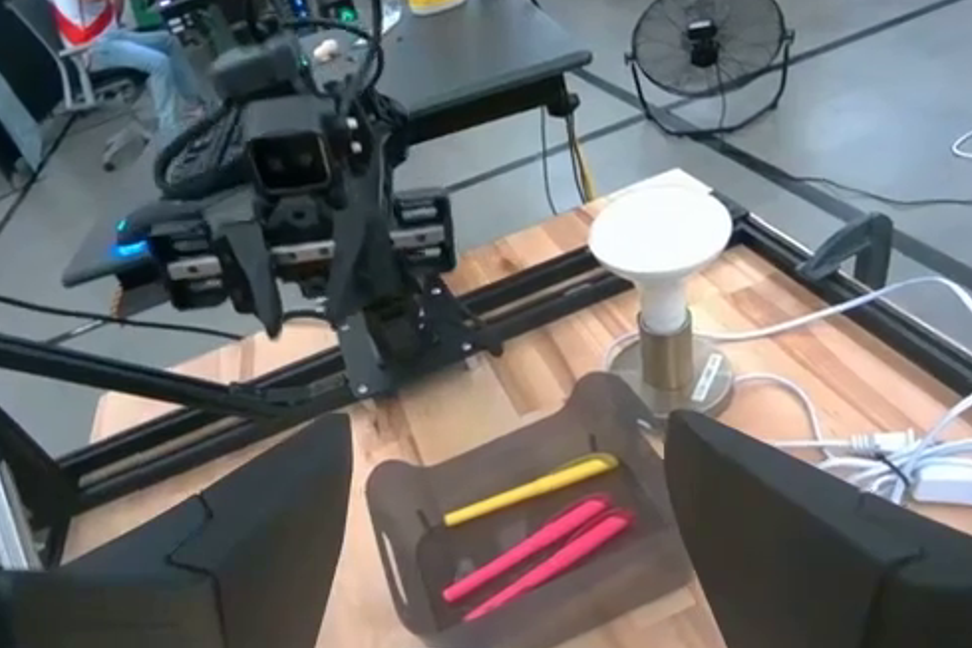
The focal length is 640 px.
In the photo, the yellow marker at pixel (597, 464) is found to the right of the gripper.
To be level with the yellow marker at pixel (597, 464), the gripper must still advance 13 in.
